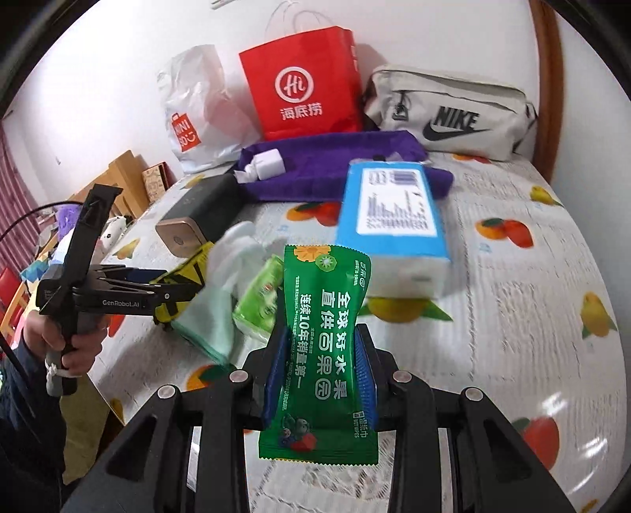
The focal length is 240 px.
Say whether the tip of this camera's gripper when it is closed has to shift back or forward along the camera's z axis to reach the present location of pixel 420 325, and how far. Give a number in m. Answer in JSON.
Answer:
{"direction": "forward", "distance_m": 0.056}

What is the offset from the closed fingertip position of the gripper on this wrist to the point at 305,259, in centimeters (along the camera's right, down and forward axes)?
(-1.0, -4.1, 0.7)

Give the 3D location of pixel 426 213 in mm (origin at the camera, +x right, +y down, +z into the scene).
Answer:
(91, -47, 191)

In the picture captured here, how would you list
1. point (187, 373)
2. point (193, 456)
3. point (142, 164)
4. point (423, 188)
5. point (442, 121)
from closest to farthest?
point (193, 456) < point (187, 373) < point (423, 188) < point (442, 121) < point (142, 164)

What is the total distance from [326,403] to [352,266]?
0.074 metres

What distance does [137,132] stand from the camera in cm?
67.9

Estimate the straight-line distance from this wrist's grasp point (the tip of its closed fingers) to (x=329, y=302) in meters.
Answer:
0.021

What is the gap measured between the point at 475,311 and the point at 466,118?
38.0cm

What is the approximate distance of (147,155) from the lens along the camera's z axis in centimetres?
76.4

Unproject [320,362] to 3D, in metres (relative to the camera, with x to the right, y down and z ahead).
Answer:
(0.000, 0.043, 0.107)

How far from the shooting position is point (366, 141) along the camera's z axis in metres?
0.430

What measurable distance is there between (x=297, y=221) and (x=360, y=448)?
27.2 centimetres

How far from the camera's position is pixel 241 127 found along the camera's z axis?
491 millimetres

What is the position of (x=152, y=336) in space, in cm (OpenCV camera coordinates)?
(-19.5, 7.9, 22.4)

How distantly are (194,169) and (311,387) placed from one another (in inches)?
25.85

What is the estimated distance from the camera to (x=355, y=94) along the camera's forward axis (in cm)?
41.8

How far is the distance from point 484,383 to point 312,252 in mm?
159

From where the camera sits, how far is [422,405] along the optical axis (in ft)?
0.200

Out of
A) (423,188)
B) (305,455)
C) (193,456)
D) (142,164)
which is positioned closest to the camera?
(305,455)

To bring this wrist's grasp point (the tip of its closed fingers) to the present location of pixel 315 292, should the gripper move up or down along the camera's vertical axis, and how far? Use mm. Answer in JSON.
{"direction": "up", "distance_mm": 24}

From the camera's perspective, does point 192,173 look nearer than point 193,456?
No

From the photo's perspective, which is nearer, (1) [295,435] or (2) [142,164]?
(1) [295,435]

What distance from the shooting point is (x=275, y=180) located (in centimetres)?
33.1

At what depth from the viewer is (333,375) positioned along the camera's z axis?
0.342ft

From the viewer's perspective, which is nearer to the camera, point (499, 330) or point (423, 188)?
point (499, 330)

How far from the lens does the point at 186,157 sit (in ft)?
1.723
